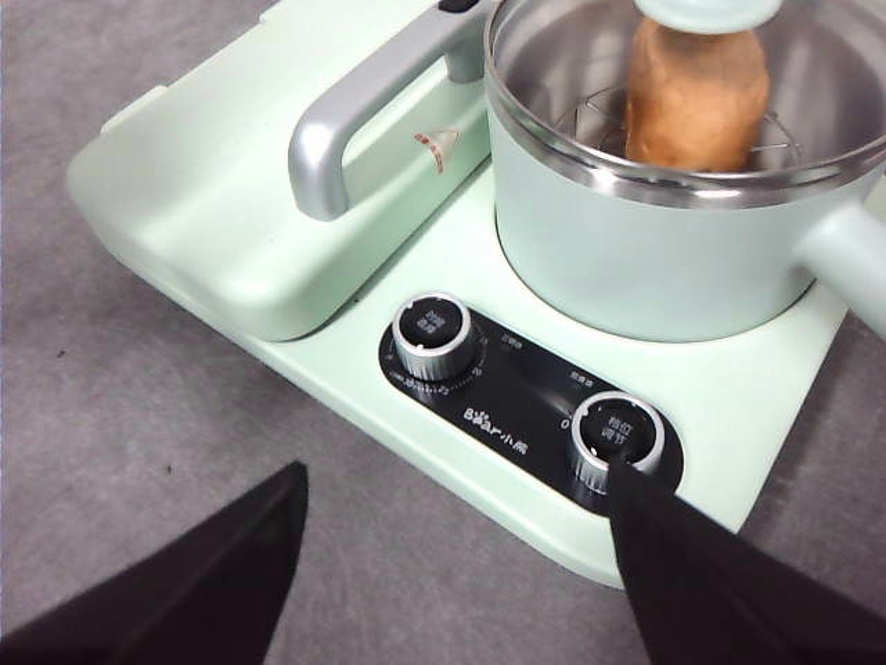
**Question:** Is the steamer less than 29 cm away from the gripper tips or not? Return a boolean.
**Answer:** true

**Question:** Is the orange-brown potatoes less than 8 cm away from the gripper tips or not? Return a boolean.
**Answer:** false

